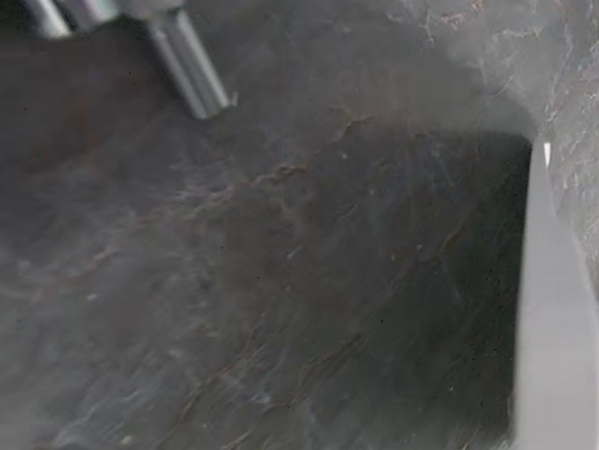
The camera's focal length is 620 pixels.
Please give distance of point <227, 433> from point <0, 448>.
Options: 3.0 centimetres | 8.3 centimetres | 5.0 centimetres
5.0 centimetres
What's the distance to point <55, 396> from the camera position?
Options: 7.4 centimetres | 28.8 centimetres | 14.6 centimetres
14.6 centimetres
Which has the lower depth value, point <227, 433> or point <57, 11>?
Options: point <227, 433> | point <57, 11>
point <57, 11>
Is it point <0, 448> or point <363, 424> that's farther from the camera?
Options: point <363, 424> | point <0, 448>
point <363, 424>
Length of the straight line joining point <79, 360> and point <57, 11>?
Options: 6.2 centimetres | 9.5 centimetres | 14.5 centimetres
6.2 centimetres
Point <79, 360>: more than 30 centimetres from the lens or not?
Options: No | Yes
No
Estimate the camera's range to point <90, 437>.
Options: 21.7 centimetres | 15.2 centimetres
15.2 centimetres
